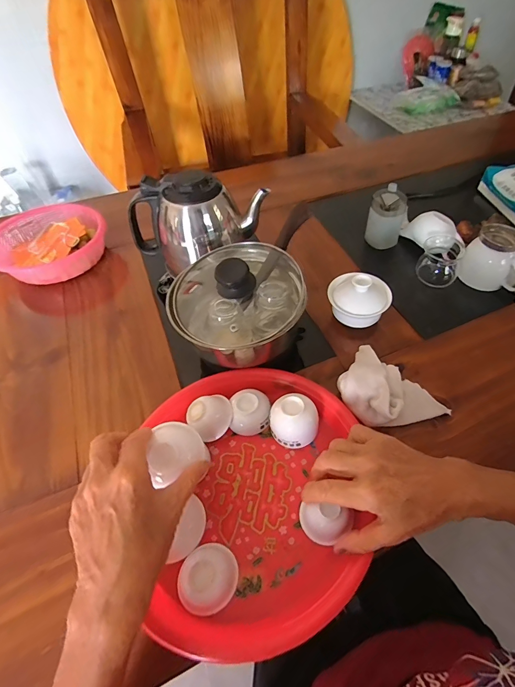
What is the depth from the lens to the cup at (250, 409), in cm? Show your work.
Edge pixels: (250, 389), (250, 436)
Physical size across the line of sight ~ 5.4 cm
Apparent size = 436 - 389 = 47 px
Focal length ~ 340 px
Distance from the camera = focal length * physical size / apparent size = 340 * 5.4 / 47 = 39.1 cm
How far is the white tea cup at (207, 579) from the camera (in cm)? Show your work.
Edge pixels: (207, 543), (207, 616)
Physical size across the line of sight ~ 6.3 cm
Apparent size = 616 - 543 = 73 px
Distance from the camera = focal length * physical size / apparent size = 340 * 6.3 / 73 = 29.3 cm
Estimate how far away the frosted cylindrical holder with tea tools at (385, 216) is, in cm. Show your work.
Edge pixels: (394, 182), (381, 250)
Physical size across the line of sight ~ 11.7 cm
Apparent size = sqrt((394 - 381)**2 + (250 - 182)**2) = 69 px
Distance from the camera = focal length * physical size / apparent size = 340 * 11.7 / 69 = 57.7 cm
